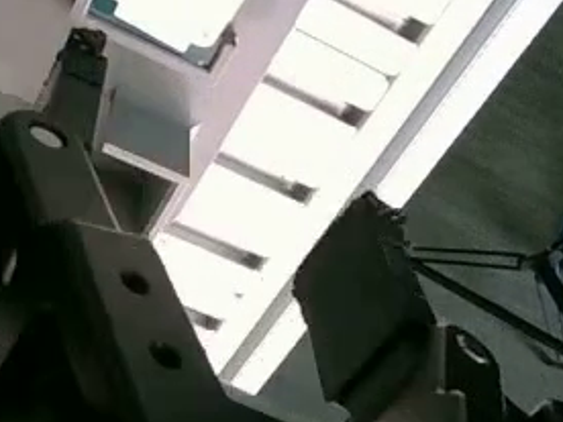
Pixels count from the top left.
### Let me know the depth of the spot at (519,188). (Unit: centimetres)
about 138 centimetres

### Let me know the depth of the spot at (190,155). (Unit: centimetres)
about 32 centimetres

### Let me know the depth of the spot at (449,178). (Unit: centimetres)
about 136 centimetres

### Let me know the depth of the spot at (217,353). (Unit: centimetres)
about 39 centimetres

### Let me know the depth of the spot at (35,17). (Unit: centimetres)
about 28 centimetres

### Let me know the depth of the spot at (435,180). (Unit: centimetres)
about 136 centimetres

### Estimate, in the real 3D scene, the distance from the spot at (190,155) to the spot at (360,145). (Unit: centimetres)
about 7 centimetres

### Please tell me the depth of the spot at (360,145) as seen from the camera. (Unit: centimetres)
about 33 centimetres

